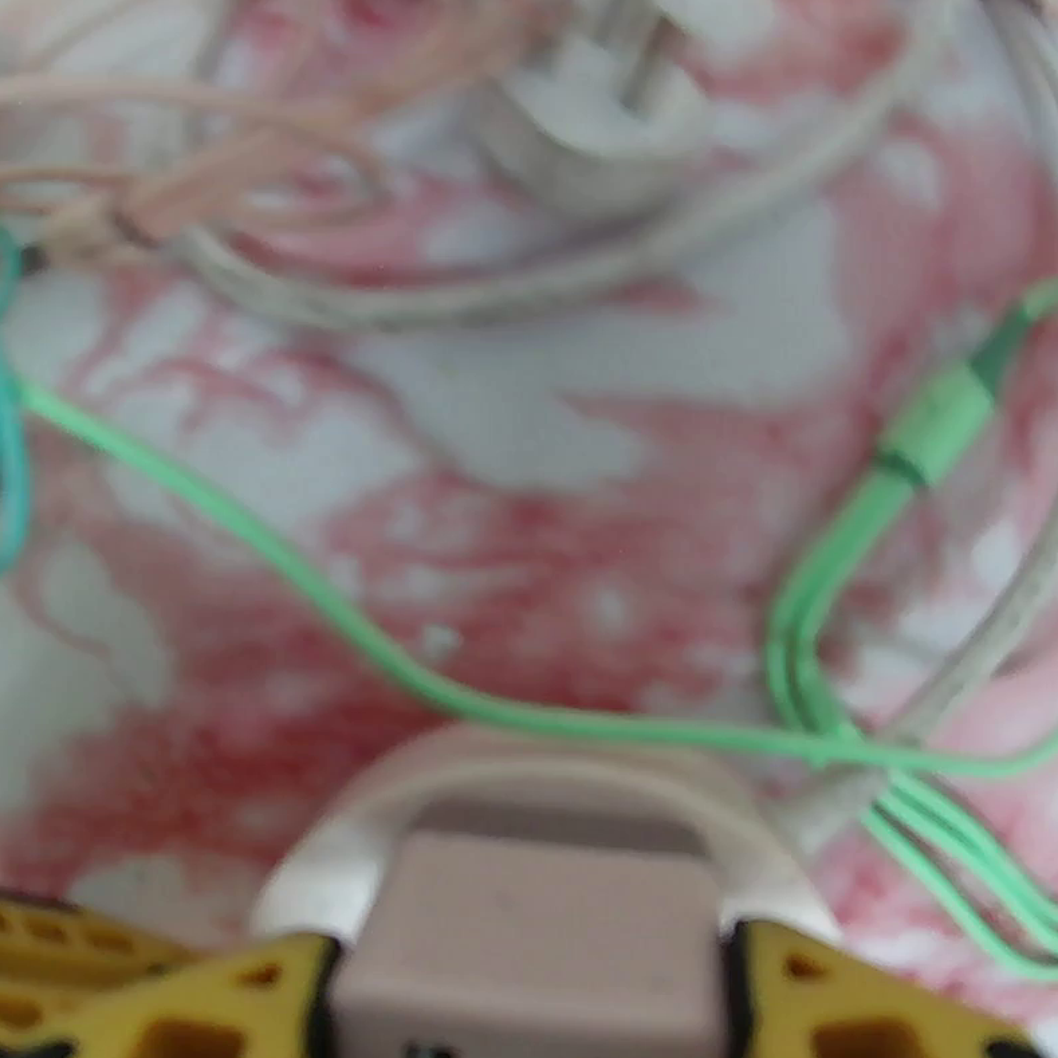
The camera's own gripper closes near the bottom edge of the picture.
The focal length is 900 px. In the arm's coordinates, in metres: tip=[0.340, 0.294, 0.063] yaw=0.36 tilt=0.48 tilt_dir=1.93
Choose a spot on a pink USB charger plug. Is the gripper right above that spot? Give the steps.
Pink USB charger plug: at (522, 972)
Going straight down, the gripper lands at: (555, 993)
Gap right in the image ≈ -0.004 m
Gap up in the image ≈ 0.008 m
Image right, in the arm's axes = (cos(yaw), sin(yaw)) = (cos(0.36), sin(0.36)) = (0.936, 0.352)
Image up, in the arm's axes = (-sin(yaw), cos(yaw)) = (-0.352, 0.936)
Move = gap right × image right + gap up × image up = -0.004 × (0.936, 0.352) + 0.008 × (-0.352, 0.936) = (-0.007, 0.006) m
New position = tip + move = (0.340, 0.294) + (-0.007, 0.006) = (0.333, 0.300) m
Distance to move = √((-0.007)² + 0.006²) = 0.009 m
Lined up (within 0.02 m)? 0.009 < 0.02, so yes
